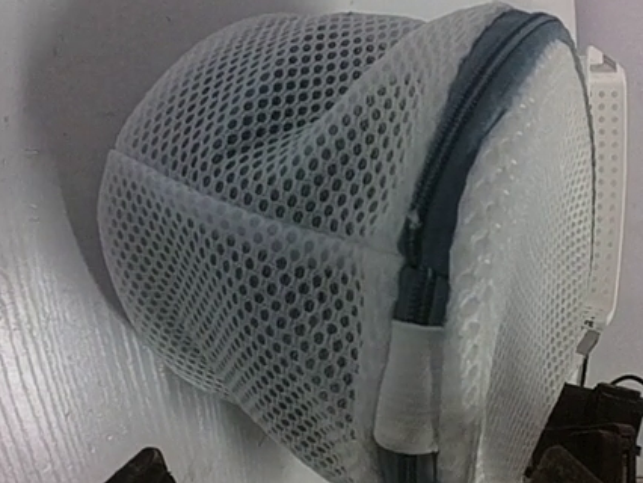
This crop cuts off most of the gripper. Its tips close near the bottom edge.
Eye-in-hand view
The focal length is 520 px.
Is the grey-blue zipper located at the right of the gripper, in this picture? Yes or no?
Yes
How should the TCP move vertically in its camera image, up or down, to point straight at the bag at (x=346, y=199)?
up
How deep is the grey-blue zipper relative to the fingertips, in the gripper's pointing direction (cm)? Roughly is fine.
4
